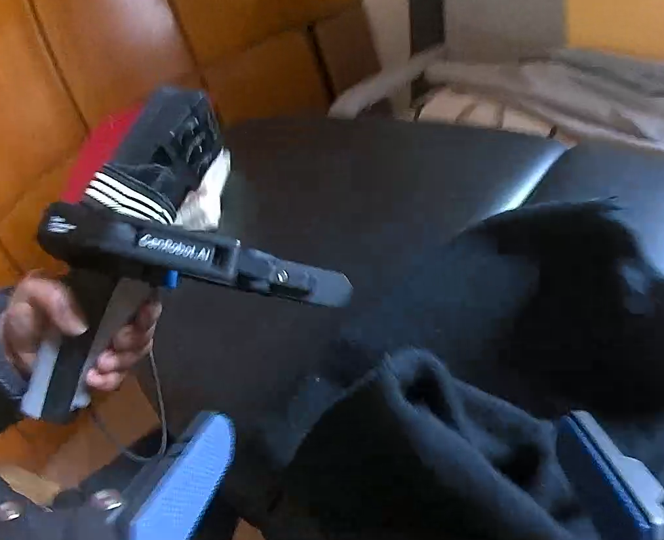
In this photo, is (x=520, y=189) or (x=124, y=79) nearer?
(x=520, y=189)

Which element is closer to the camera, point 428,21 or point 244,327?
point 244,327

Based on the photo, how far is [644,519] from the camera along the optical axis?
5.1 cm

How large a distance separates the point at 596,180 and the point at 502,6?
0.77m

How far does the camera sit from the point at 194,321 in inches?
16.15

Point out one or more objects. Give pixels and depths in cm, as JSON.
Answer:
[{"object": "black table", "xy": [367, 183], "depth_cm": 49.5}]

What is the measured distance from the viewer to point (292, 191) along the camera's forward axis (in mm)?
544

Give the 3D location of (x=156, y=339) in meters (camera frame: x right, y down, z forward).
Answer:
(-0.195, 0.073, 0.413)

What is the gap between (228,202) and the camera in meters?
0.59

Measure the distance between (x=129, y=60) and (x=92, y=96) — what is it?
0.476ft

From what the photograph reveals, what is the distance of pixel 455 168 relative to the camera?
45.9 centimetres

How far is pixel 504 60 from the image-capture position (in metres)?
0.84

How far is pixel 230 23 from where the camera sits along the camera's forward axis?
1081 mm

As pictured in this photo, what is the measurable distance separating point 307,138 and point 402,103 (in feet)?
1.40

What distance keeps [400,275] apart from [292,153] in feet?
1.23

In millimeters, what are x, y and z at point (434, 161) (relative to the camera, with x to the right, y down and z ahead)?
(126, -138, 485)

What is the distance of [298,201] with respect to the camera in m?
0.52

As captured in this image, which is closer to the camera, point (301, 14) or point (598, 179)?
point (598, 179)
